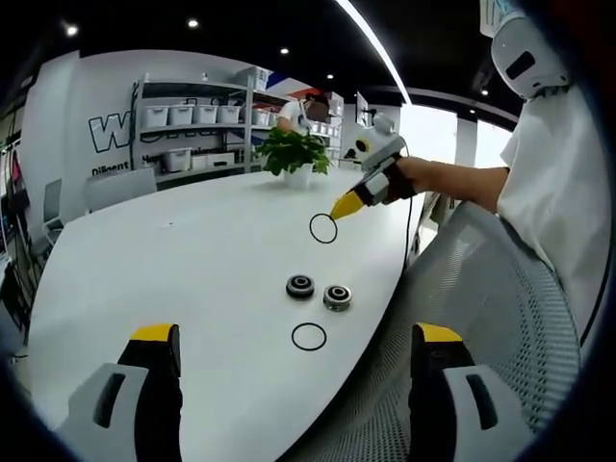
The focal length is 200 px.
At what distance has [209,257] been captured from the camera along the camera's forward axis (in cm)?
38.3

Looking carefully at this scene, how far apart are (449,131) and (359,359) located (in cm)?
610.3

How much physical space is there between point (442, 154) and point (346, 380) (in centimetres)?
594.2

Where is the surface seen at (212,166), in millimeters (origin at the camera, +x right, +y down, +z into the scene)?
(-1141, -839, 2262)

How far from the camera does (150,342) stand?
0.227 feet

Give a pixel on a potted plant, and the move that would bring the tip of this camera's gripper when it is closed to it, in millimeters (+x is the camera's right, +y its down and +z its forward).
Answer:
(294, 155), offset (-50, -426, 784)

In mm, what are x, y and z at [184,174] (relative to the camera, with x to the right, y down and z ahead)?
(-1366, -683, 1974)

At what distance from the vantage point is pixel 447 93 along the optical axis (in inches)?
121.76

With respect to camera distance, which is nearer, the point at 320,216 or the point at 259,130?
the point at 320,216

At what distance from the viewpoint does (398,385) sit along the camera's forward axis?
147 millimetres

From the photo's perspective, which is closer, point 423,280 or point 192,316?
point 192,316

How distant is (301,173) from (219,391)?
92.5 cm

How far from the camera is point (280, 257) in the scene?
0.40m

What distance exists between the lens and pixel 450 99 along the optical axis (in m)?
3.21

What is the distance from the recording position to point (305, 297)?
0.30 m

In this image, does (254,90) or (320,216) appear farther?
(254,90)

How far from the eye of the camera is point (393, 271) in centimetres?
37.1

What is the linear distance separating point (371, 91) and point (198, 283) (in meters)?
6.26
